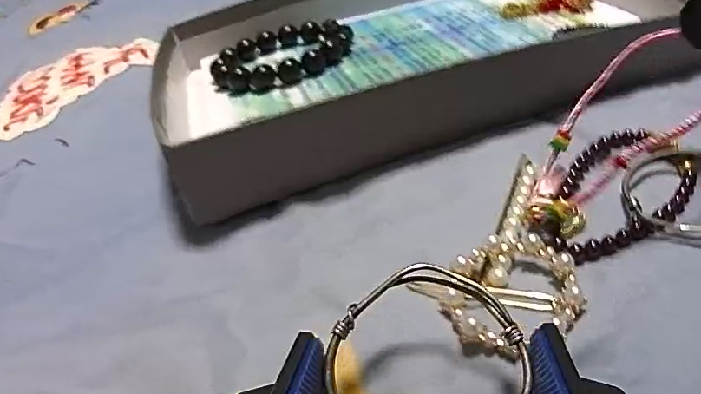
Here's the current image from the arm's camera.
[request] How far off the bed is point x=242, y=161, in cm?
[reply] 2.1
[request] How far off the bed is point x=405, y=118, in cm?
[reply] 1.8
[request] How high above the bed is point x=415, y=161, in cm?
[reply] 0.0
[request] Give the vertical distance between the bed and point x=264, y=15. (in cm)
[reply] 1.8
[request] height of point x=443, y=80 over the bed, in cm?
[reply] 2.9
